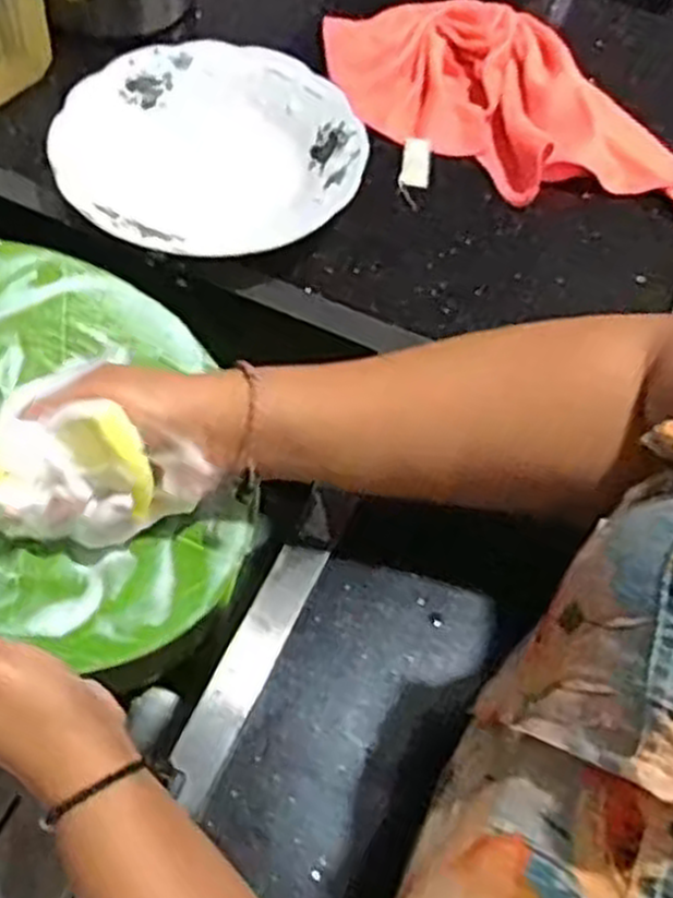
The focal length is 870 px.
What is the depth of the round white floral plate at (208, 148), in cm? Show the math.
Edge pixels: (46, 148), (370, 148)
Physical size ≈ 22.4 cm
Size in pixels = 370 − 46 = 324 px
Distance = focal length × physical size / size in pixels = 870 × 22.4 / 324 = 60.1 cm
